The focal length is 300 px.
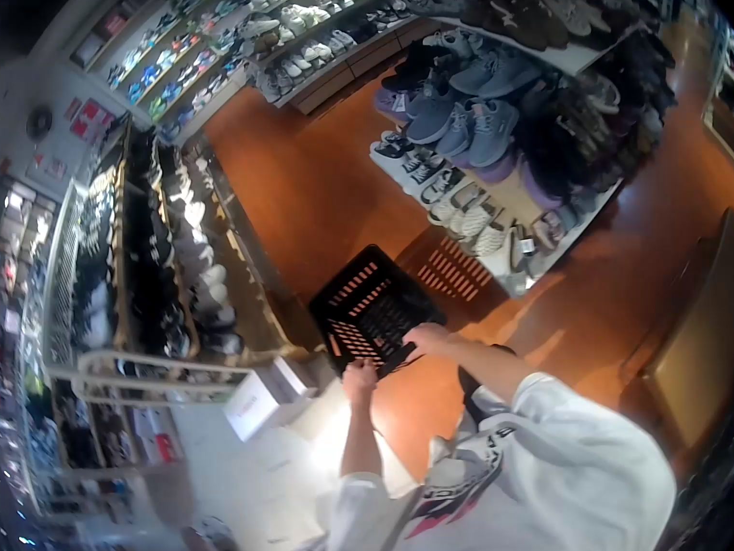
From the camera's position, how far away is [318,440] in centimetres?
141.2

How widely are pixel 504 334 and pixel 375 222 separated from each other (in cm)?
84.6

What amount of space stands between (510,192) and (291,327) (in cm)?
124.3

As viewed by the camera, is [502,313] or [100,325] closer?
[100,325]

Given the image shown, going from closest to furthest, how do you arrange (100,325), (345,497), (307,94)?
(345,497), (100,325), (307,94)

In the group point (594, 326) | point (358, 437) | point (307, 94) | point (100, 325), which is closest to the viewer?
point (358, 437)

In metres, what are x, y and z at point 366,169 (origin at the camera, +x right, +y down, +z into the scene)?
(0.003, -0.607, 1.621)

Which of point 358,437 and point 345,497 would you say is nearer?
point 345,497

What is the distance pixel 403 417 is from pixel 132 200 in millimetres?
1902

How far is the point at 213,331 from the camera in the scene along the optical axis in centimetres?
113.1

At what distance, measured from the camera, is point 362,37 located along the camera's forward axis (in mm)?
1598

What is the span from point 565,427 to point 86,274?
1.375m

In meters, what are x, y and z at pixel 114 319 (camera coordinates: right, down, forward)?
(-0.772, 0.136, 0.655)

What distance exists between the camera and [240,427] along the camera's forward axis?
3.791 feet

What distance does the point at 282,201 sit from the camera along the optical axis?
1777mm

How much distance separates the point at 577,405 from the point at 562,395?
32 millimetres

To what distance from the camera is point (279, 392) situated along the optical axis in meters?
1.245

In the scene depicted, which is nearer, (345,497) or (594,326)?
(345,497)

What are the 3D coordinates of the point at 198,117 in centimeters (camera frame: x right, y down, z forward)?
(-174.7, -167.7, 240.5)

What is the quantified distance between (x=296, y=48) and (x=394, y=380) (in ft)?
7.105

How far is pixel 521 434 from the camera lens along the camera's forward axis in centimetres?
29.9

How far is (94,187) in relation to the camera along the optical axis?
38.20 inches

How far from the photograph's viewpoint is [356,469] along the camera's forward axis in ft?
1.423
